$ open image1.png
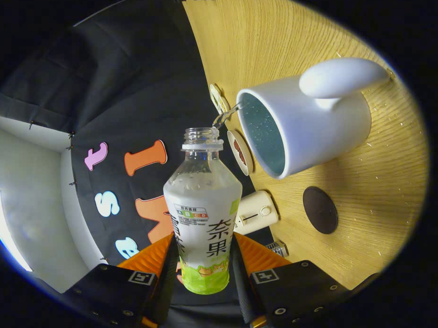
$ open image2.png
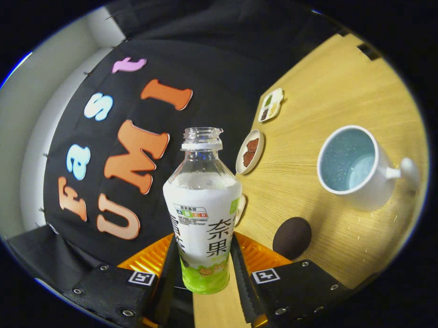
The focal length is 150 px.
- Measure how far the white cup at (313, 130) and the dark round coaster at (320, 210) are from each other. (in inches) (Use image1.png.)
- about 8.9 inches
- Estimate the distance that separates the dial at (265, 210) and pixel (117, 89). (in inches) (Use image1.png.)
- about 51.8 inches
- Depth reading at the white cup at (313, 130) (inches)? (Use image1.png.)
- about 3.4 inches
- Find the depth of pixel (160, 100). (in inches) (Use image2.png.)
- about 29.6 inches
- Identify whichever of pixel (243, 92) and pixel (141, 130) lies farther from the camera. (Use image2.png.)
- pixel (243, 92)
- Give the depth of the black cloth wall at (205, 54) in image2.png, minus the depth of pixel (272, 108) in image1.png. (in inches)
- 28.5 inches
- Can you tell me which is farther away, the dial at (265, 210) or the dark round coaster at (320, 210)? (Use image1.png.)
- the dial
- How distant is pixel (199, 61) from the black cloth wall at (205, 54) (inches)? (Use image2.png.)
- about 4.1 inches
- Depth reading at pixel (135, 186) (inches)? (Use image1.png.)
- about 32.3 inches
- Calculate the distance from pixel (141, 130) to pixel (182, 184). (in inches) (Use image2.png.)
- about 30.0 inches
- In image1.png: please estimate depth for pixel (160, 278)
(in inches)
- about 2.5 inches
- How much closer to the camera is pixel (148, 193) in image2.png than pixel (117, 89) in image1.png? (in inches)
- 6.3 inches
